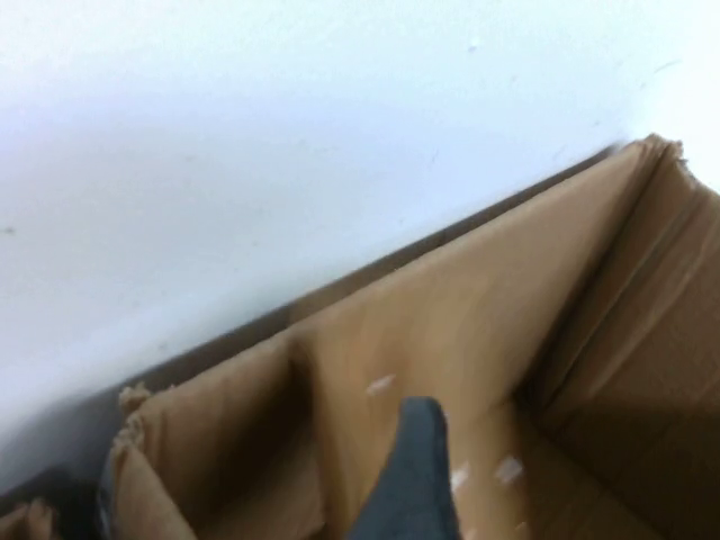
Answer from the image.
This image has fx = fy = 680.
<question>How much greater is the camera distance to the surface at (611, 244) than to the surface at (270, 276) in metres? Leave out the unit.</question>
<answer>0.132</answer>
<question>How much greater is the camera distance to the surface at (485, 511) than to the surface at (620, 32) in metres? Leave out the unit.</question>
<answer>0.098</answer>
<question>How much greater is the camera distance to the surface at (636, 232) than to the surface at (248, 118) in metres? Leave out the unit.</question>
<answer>0.165</answer>
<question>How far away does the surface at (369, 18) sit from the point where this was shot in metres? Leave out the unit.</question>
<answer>0.179</answer>
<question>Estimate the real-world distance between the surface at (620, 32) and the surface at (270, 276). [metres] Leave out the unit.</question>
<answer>0.169</answer>
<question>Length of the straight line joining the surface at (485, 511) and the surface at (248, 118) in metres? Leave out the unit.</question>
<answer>0.271</answer>
